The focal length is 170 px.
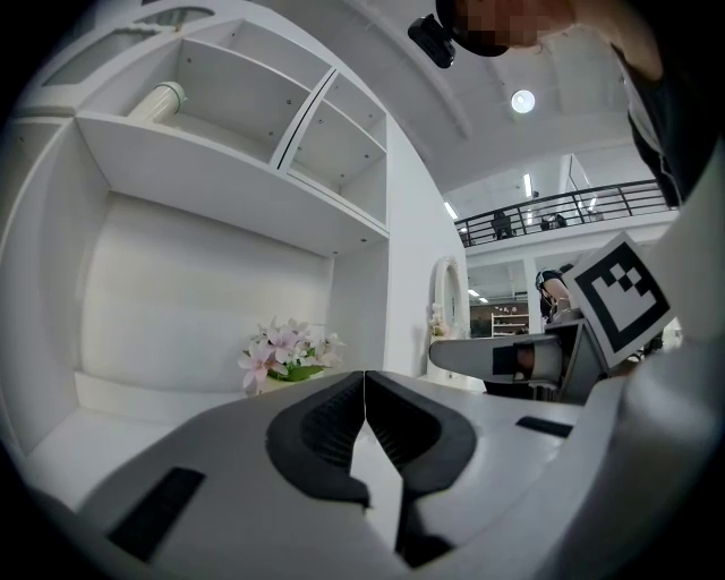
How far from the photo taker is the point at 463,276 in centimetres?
173.8

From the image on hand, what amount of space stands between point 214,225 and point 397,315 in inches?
29.72

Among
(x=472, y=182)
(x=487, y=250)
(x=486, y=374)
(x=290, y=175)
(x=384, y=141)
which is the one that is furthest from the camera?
(x=472, y=182)

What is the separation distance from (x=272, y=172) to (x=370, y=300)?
1.072 feet

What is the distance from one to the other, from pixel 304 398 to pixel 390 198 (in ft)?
1.555

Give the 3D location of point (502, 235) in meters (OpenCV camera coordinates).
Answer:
(3.114, -1.184, 3.085)

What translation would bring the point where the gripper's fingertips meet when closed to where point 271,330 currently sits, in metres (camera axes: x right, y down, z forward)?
(-0.168, 0.021, 0.167)

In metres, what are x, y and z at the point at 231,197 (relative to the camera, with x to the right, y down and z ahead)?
(-0.252, -0.176, 0.261)

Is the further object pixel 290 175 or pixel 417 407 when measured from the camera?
pixel 290 175

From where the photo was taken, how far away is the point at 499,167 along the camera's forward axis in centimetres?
301.8

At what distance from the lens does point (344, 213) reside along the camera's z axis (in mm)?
318

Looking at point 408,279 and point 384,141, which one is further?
point 408,279

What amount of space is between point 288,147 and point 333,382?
35.2cm

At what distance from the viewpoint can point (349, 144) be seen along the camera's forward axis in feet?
1.421

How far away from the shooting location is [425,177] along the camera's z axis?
4.525 ft

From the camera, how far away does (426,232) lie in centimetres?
114.3

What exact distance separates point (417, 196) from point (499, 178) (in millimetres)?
4409

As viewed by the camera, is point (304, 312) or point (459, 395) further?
point (304, 312)

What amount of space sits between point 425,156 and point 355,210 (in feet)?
16.008

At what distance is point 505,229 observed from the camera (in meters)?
3.023

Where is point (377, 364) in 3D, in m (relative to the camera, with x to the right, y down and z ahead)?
(0.035, 0.168, 0.358)

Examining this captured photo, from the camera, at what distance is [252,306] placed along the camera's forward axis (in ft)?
1.303

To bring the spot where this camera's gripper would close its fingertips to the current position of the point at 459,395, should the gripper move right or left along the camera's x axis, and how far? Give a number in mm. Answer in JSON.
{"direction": "right", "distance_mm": 38}

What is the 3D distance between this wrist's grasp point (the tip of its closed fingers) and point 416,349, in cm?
86.2

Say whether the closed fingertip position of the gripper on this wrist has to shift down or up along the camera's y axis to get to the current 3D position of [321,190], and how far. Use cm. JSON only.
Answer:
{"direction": "up", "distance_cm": 22.7}

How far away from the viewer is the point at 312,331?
1.659 ft

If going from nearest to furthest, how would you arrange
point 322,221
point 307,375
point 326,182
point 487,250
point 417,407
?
1. point 417,407
2. point 307,375
3. point 322,221
4. point 326,182
5. point 487,250
